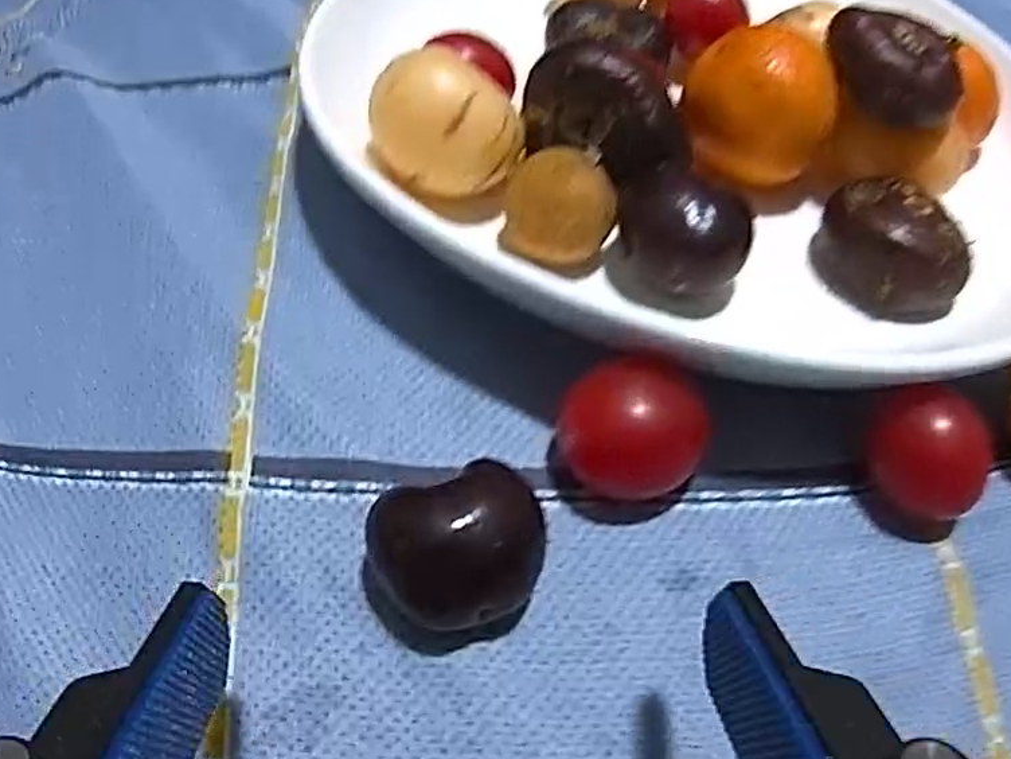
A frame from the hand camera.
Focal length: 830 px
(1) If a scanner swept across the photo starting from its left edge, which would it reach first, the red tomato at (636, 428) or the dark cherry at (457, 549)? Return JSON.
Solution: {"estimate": "the dark cherry"}
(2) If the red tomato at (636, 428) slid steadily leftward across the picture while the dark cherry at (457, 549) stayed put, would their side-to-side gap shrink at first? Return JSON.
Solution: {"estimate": "yes"}
